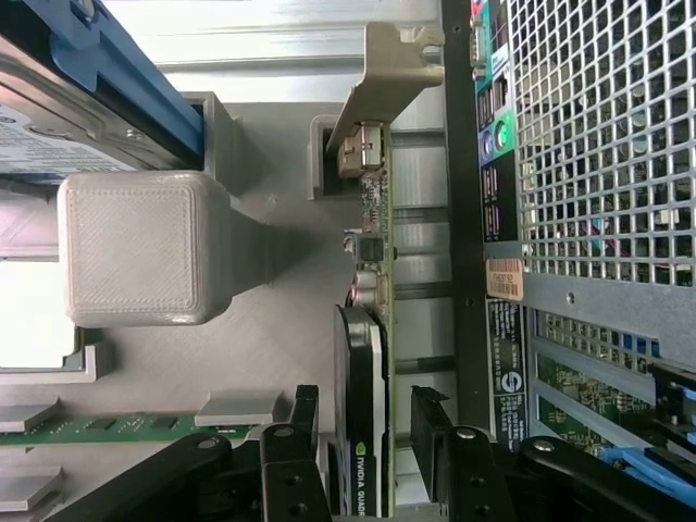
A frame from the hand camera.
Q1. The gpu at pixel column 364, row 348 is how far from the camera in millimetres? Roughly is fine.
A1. 143

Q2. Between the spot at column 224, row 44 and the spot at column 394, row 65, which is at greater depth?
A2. spot at column 224, row 44

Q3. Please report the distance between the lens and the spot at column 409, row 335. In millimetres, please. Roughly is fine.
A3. 228

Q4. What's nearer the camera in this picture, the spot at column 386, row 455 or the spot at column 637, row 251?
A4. spot at column 637, row 251

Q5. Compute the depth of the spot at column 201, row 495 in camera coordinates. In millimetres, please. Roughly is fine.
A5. 89

